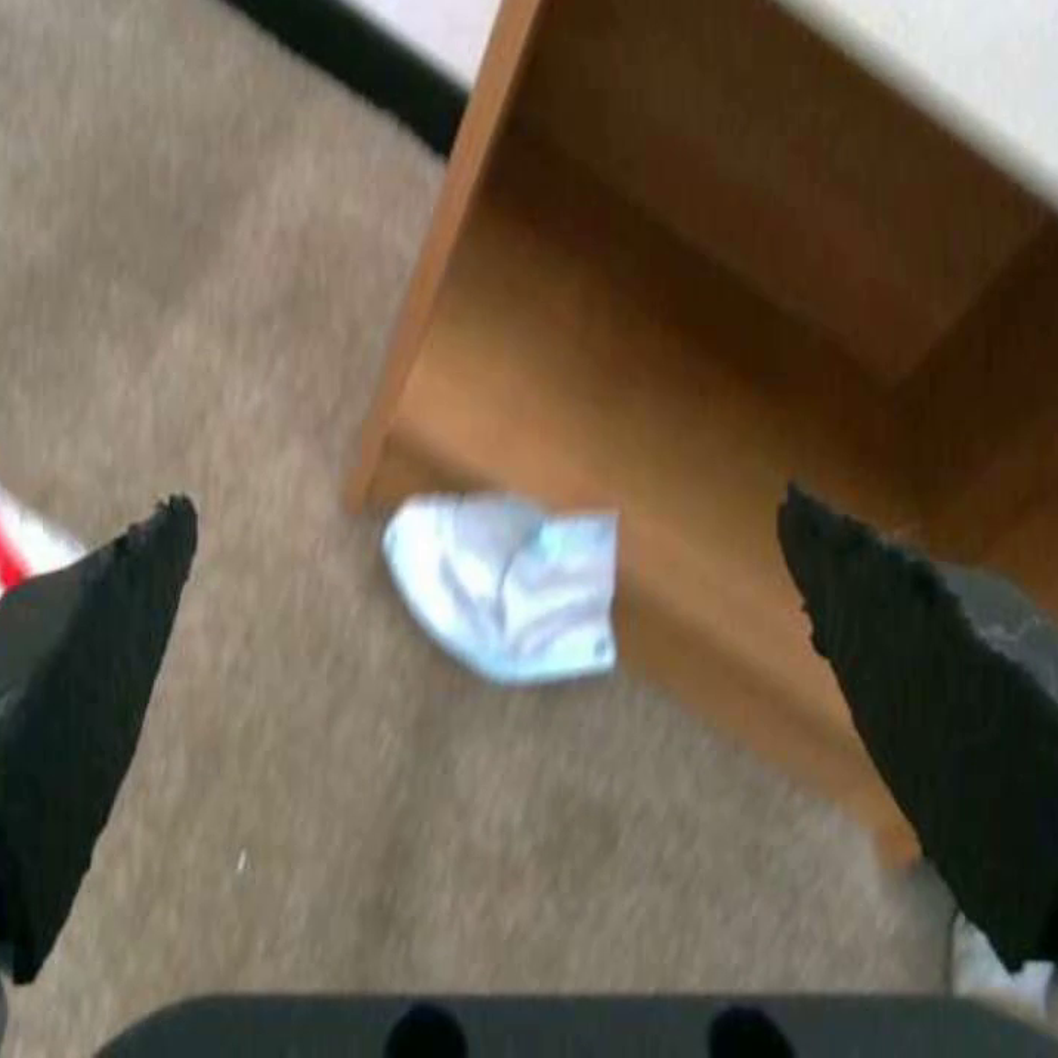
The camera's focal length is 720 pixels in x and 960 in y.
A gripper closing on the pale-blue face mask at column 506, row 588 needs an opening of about 120 mm.
